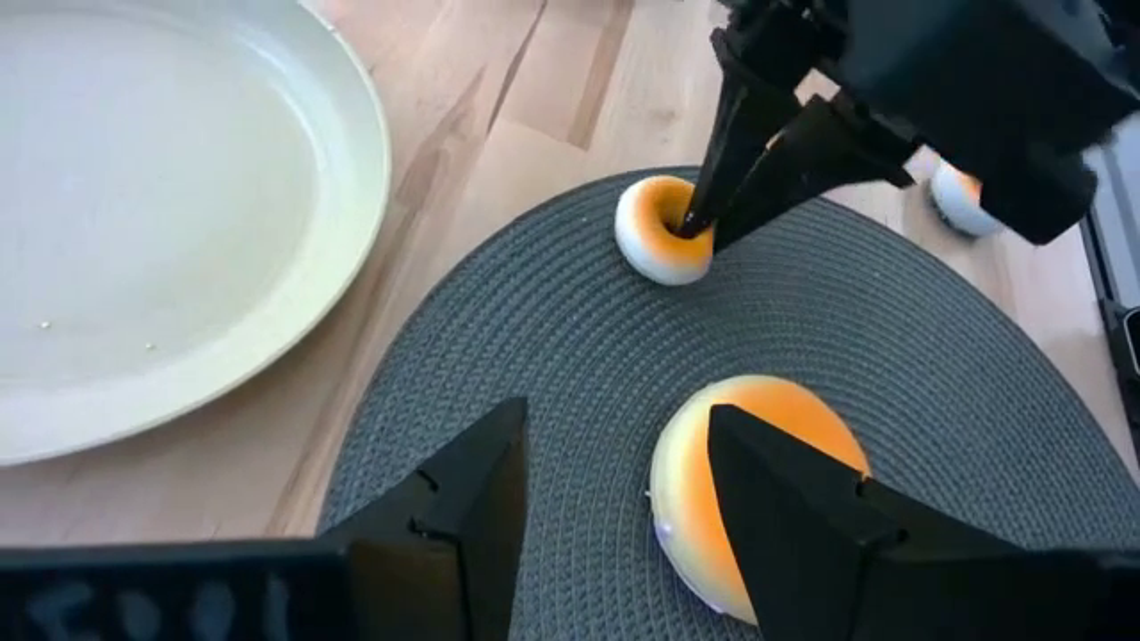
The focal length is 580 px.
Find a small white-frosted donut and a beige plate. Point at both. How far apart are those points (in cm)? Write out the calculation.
Small white-frosted donut: at (670, 259), depth ≈ 23.3 cm
Beige plate: at (196, 162), depth ≈ 20.5 cm
Gap in the image plane ≈ 17.7 cm
Depth gap = 23.3 - 20.5 = 2.8 cm
Distance = √(gap in the image plane² + depth gap²) = √(17.7² + 2.8²) = 17.9 cm
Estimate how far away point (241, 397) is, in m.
0.180
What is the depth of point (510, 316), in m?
0.221
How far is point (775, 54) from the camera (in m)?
0.185
